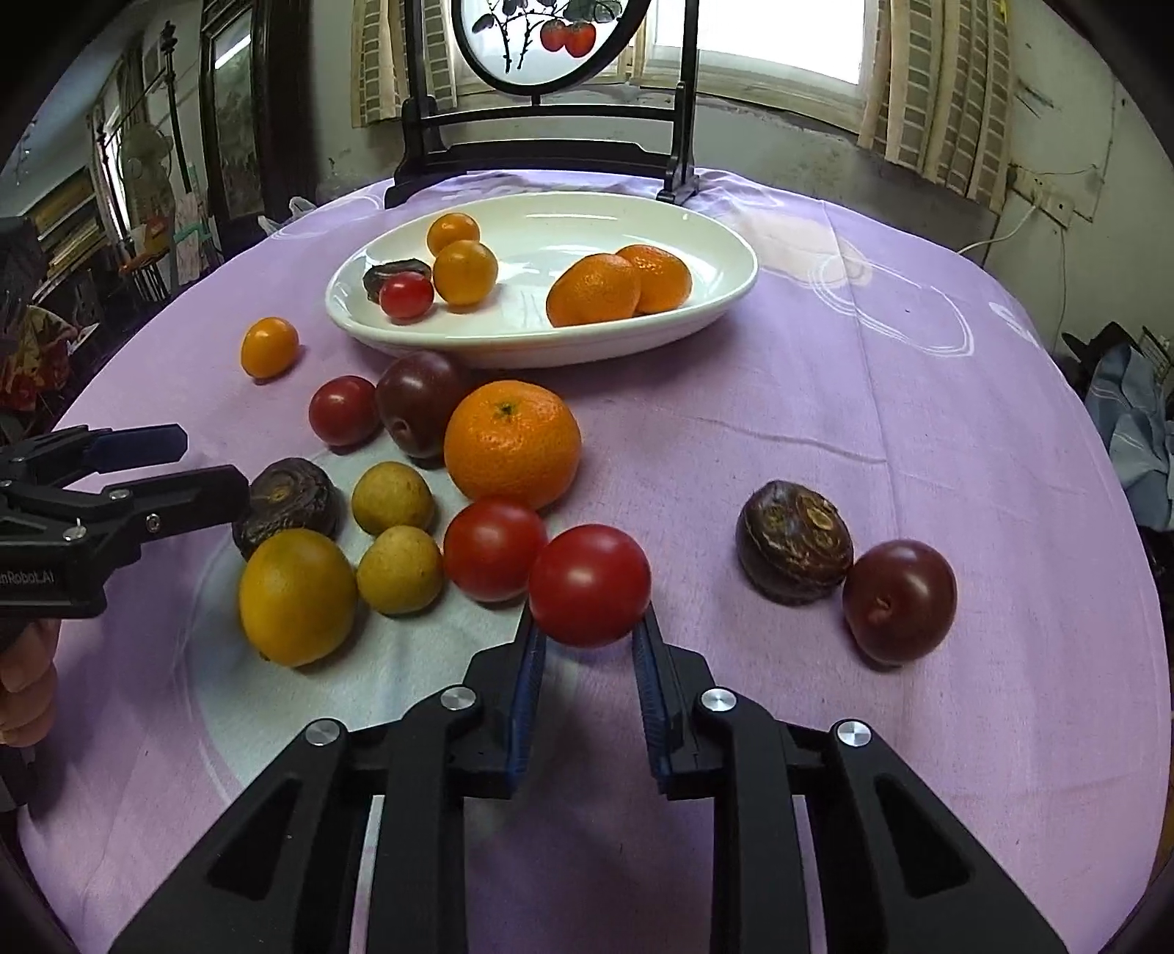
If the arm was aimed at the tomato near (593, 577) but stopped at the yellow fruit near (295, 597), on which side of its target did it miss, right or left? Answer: left
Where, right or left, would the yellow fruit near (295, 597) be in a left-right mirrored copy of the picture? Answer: right
